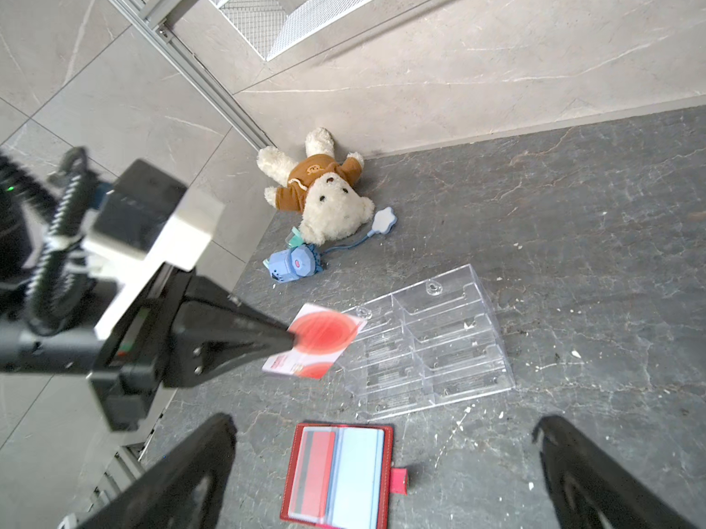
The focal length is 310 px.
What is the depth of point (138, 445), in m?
0.670
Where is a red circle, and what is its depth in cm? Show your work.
Pixel: (326, 332)
Opposite edges: (296, 338), (355, 325)
Size in the image = sqrt((355 - 296)^2 + (338 - 325)^2) = 60 px
Real size: about 4.8 cm
Depth = focal length * real size / size in the image = 310 * 4.8 / 60 = 24.8 cm
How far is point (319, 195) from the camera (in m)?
0.593
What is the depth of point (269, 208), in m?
0.915
